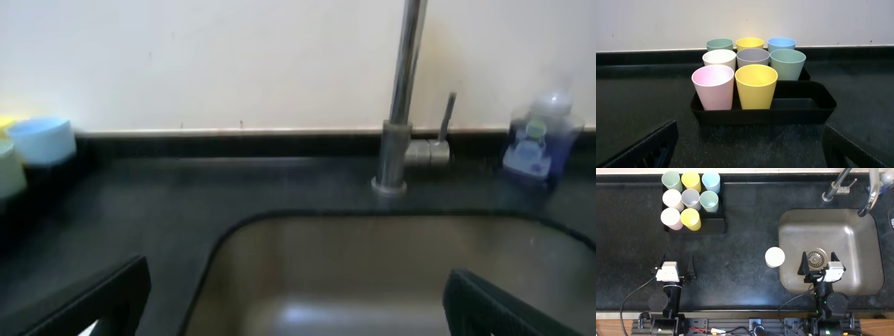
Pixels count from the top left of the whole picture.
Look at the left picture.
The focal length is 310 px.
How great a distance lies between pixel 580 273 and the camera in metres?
0.302

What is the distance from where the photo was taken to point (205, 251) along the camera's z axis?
0.302 m

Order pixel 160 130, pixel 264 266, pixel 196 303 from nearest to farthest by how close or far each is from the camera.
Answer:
pixel 196 303
pixel 264 266
pixel 160 130

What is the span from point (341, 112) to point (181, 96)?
8.74 inches

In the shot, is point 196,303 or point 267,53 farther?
point 267,53

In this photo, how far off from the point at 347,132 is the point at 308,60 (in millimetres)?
108

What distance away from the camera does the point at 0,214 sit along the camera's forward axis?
0.326m

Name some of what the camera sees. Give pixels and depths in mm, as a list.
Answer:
- faucet (401,93): 332 mm
- blue soap bottle (539,140): 355 mm

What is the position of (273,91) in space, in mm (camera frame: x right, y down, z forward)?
(-34, -109, 412)

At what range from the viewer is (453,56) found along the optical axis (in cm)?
39.0

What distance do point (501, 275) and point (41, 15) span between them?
64.4 cm

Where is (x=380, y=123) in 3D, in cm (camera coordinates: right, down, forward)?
(11.5, -6.8, 42.4)

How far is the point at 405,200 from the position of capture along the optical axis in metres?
0.358

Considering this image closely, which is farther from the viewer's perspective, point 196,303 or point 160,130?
point 160,130

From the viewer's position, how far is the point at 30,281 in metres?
0.279

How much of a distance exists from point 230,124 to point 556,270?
425 millimetres

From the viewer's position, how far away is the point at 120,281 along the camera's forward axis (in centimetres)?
8.1

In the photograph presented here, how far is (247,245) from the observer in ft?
1.125
